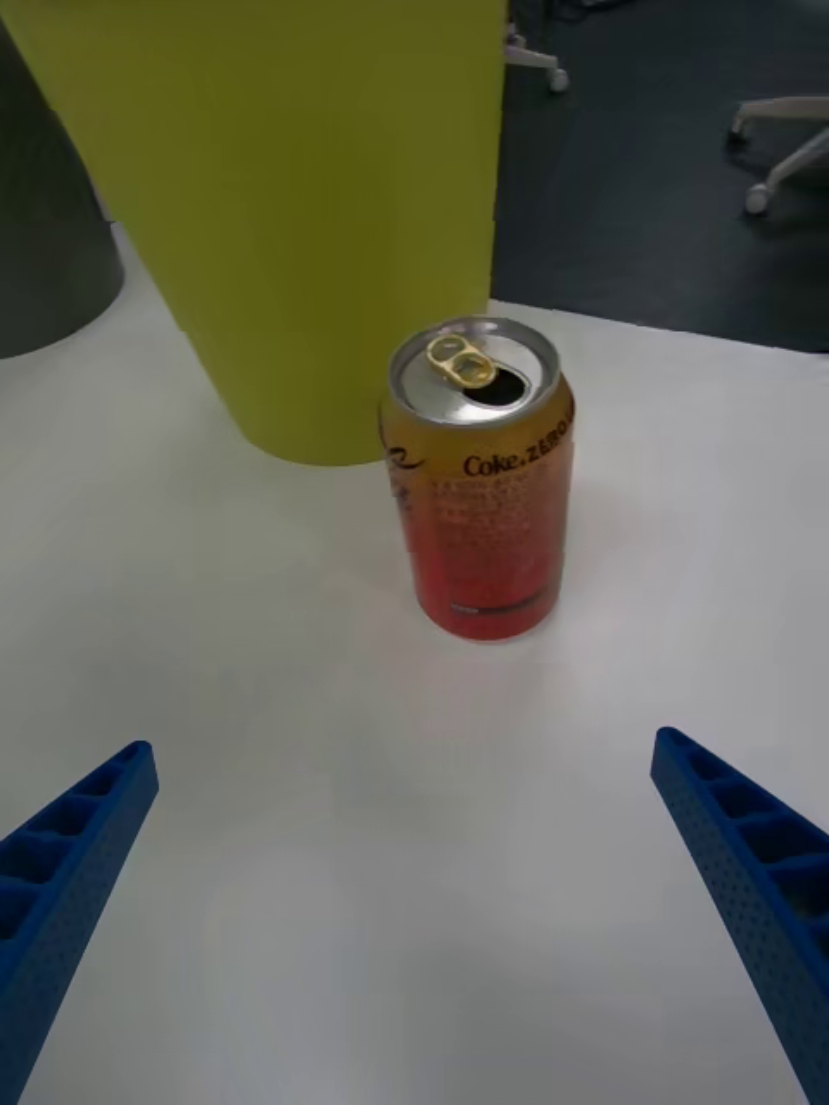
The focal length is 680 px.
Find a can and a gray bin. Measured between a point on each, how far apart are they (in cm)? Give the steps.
Can: at (480, 494), depth ≈ 21.1 cm
Gray bin: at (44, 242), depth ≈ 45.7 cm
Gap in the image plane ≈ 33.4 cm
Depth gap = 45.7 − 21.1 = 24.6 cm
Straight-line distance = √(gap in the image plane² + depth gap²) = √(33.4² + 24.6²) = 41.5 cm
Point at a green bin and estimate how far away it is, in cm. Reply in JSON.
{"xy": [292, 209], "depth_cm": 25.4}
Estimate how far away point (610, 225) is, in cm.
185.0
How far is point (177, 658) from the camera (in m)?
0.312
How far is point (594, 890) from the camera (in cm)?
22.9
